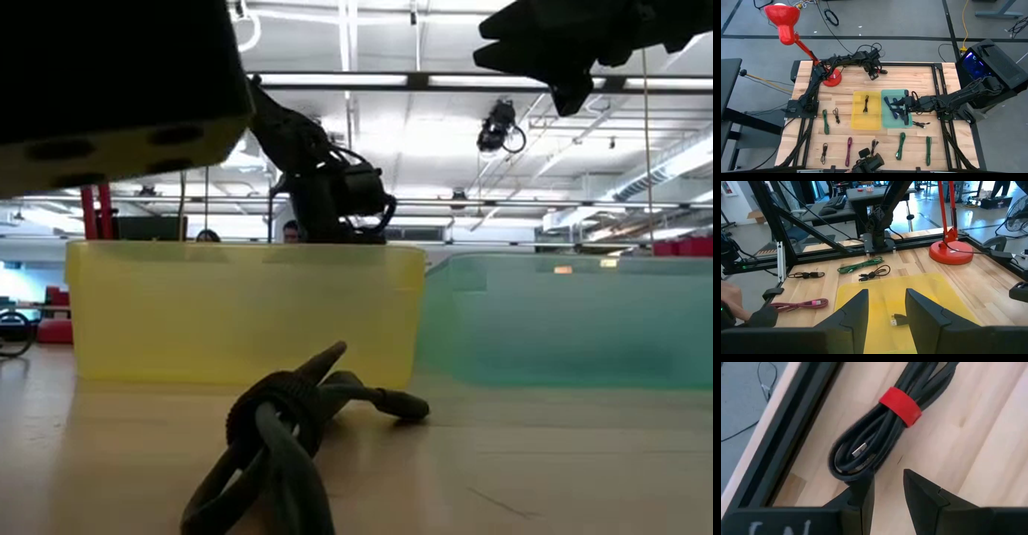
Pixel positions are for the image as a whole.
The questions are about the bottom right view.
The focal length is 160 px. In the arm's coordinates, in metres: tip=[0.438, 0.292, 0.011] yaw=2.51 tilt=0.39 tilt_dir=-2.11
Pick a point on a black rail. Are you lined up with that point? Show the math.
Black rail: pixel (793, 424)
Going straight down, the gripper lands at: (889, 475)
Gap right in the picture ≈ -0.064 m
Gap up in the picture ≈ 0.035 m
Picture right, in the arm's axes = (cos(yaw), sin(yaw)) = (cos(2.51), sin(2.51)) = (-0.807, 0.590)
Picture up, in the arm's axes = (-sin(yaw), cos(yaw)) = (-0.590, -0.807)
Move = gap right × picture right + gap up × picture up = -0.064 × (-0.807, 0.590) + 0.035 × (-0.590, -0.807) = (0.031, -0.066) m
Target = tip + move = (0.438, 0.292) + (0.031, -0.066) = (0.469, 0.226) m
Length of the move = √(0.031² + (-0.066)²) = 0.073 m
Lined up (within 0.02 m)? 0.073 ≥ 0.02, so no
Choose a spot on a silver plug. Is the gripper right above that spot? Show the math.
Silver plug: pixel (860, 450)
Going straight down, the gripper lands at: (889, 475)
Gap right in the picture ≈ -0.021 m
Gap up in the picture ≈ 0.018 m
Picture right, in the arm's axes = (cos(yaw), sin(yaw)) = (cos(2.51), sin(2.51)) = (-0.807, 0.590)
Picture up, in the arm's axes = (-sin(yaw), cos(yaw)) = (-0.590, -0.807)
Move = gap right × picture right + gap up × picture up = -0.021 × (-0.807, 0.590) + 0.018 × (-0.590, -0.807) = (0.006, -0.027) m
Target = tip + move = (0.438, 0.292) + (0.006, -0.027) = (0.444, 0.265) m
Length of the move = √(0.006² + (-0.027)²) = 0.028 m
Lined up (within 0.02 m)? 0.028 ≥ 0.02, so no
